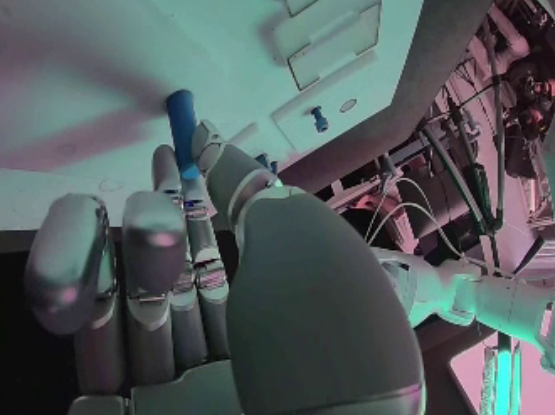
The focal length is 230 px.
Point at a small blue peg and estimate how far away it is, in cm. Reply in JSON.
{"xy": [179, 111], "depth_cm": 12.1}
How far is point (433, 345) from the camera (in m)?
2.106
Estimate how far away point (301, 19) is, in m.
0.104
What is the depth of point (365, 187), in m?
1.509
